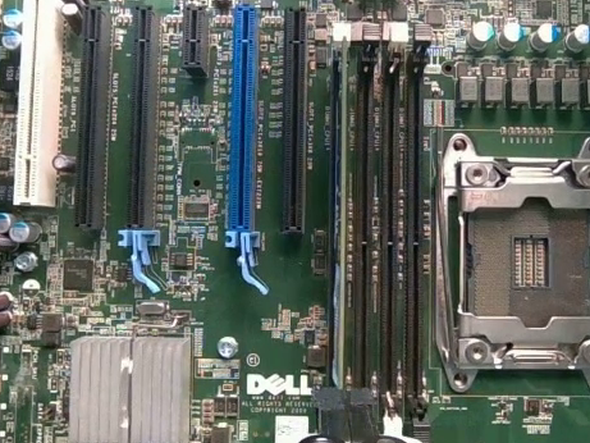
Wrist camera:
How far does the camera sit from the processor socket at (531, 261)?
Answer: Maybe 7.8 inches.
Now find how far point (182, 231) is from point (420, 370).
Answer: My estimate is 4.3 inches.
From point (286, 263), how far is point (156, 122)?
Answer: I get 3.1 inches.
